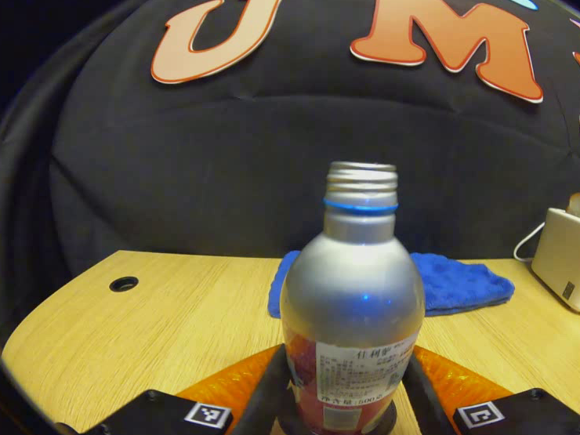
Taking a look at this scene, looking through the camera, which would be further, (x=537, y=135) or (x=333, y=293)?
(x=537, y=135)

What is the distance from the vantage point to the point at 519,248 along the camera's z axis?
0.355 metres

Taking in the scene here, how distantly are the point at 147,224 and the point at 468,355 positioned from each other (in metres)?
0.550

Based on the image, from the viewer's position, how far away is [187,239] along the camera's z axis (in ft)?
1.443

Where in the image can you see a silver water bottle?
[351, 302]

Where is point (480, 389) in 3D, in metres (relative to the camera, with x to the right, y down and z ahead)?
(0.076, 0.081, 0.057)

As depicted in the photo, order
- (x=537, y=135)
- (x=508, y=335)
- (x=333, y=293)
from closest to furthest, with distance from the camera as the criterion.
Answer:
(x=333, y=293) → (x=508, y=335) → (x=537, y=135)

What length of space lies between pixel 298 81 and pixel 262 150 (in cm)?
13.1

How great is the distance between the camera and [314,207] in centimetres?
38.4

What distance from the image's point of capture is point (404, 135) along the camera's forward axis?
321mm

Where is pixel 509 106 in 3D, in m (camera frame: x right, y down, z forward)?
(0.352, -0.239, 0.263)

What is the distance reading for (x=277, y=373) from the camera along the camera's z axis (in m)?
0.100

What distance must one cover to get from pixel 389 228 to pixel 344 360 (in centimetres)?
5.6

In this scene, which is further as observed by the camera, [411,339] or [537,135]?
[537,135]

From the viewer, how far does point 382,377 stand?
7.5 centimetres

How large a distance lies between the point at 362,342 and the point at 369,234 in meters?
0.041

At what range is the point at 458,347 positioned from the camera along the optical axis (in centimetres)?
17.4

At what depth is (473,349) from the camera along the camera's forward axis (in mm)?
165
